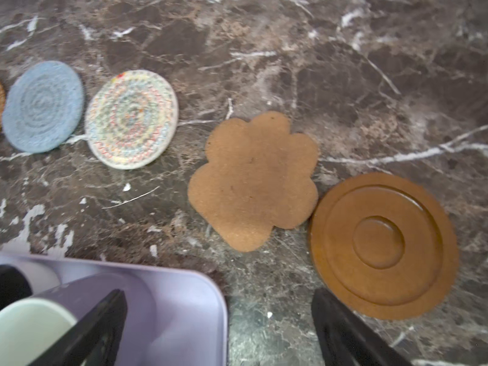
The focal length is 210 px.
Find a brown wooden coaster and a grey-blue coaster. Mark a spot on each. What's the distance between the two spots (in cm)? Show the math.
Brown wooden coaster: at (382, 239), depth ≈ 17.5 cm
Grey-blue coaster: at (41, 116), depth ≈ 24.0 cm
Gap across the image ≈ 36.6 cm
Depth gap = 24.0 − 17.5 = 6.5 cm
Distance = √(gap across the image² + depth gap²) = √(36.6² + 6.5²) = 37.2 cm
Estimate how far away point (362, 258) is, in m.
0.175
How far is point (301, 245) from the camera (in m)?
0.188
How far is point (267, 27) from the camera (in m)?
0.220
